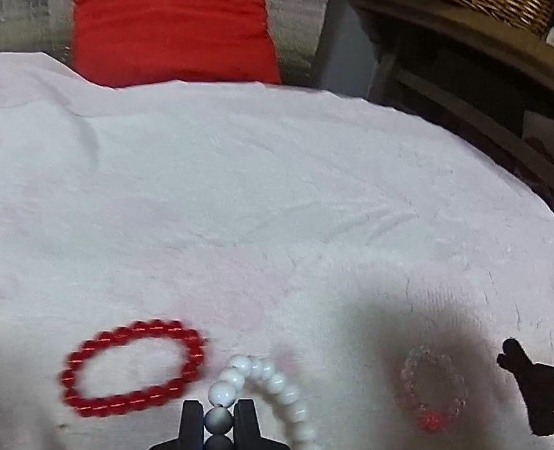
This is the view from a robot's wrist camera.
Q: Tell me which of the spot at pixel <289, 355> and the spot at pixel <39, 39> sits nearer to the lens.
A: the spot at pixel <289, 355>
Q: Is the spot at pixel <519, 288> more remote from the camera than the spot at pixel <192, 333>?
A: yes
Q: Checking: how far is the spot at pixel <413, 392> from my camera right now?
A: 17.9 centimeters
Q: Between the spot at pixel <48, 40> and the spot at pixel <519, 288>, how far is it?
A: 96.8 centimeters
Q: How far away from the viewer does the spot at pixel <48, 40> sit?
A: 70.7 centimeters
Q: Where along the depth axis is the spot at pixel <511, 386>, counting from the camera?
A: 19.9 centimeters
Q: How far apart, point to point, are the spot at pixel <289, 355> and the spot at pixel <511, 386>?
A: 15.3 centimeters
